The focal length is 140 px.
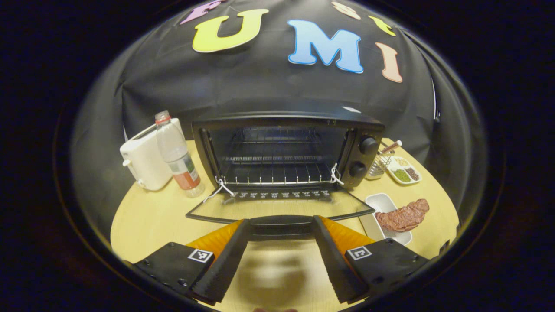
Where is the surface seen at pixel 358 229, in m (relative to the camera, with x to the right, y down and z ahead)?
(0.167, 0.166, 0.217)

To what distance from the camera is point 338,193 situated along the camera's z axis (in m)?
0.292

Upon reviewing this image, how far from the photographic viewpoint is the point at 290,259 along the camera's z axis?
174 millimetres

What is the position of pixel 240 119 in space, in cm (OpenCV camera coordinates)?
(-5.5, -6.6, 19.1)

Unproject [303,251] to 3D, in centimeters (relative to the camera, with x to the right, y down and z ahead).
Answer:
(4.5, 18.3, 18.8)

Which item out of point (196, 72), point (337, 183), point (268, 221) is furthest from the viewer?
point (196, 72)

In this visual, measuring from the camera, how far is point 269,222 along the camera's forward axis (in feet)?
0.468

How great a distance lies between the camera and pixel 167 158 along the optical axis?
212 millimetres

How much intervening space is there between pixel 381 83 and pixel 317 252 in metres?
0.786

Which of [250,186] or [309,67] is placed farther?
[309,67]

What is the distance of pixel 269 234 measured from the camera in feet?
0.482

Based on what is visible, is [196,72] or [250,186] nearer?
[250,186]

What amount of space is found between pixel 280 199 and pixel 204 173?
24.1 cm

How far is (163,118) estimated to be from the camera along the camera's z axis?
17.8cm

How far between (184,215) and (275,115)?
308mm

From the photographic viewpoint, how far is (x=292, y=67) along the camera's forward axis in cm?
41.8

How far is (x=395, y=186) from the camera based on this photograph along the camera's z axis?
29.7 cm

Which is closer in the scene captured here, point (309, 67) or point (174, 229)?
point (174, 229)

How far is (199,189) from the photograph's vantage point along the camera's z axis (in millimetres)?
289

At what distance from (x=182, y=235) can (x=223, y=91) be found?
0.547 metres

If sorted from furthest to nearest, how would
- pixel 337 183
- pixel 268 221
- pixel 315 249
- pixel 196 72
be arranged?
pixel 196 72, pixel 337 183, pixel 315 249, pixel 268 221

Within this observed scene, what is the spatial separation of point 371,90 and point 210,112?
671 millimetres

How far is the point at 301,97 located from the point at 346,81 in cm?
22.3
